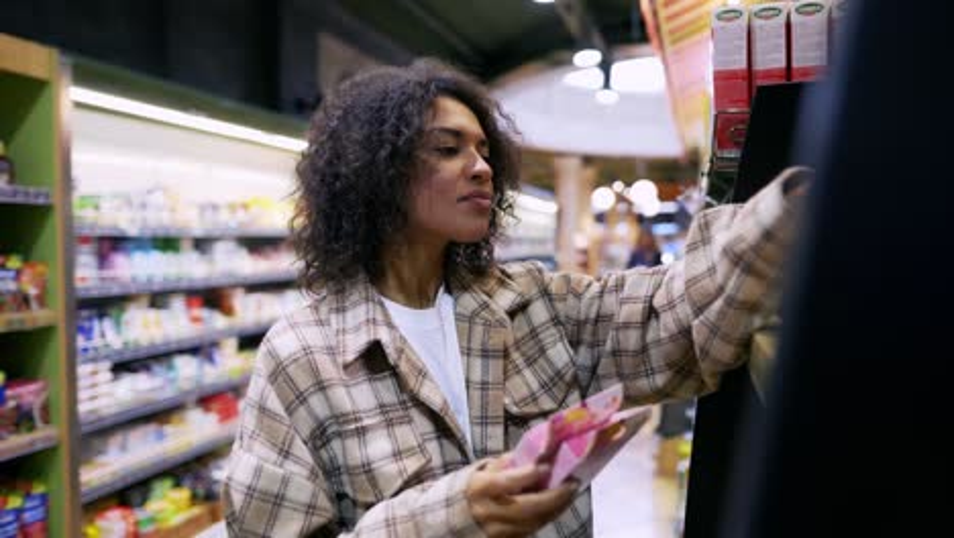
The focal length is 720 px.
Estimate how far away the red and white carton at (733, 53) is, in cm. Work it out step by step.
Edges: (729, 6), (731, 111)
True size ≈ 16.2 cm
Size in the image = √((731 − 729)² + (111 − 6)²) = 105 px
Depth = focal length × true size / size in the image = 720 × 16.2 / 105 = 111.1 cm
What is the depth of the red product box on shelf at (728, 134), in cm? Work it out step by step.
Edges: (730, 111), (730, 157)
True size ≈ 7.3 cm
Size in the image = 157 − 111 = 46 px
Depth = focal length × true size / size in the image = 720 × 7.3 / 46 = 114.3 cm
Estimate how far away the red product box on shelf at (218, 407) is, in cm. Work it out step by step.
Edges: (200, 404), (239, 404)
True size ≈ 24.1 cm
Size in the image = 239 − 200 = 39 px
Depth = focal length × true size / size in the image = 720 × 24.1 / 39 = 444.9 cm
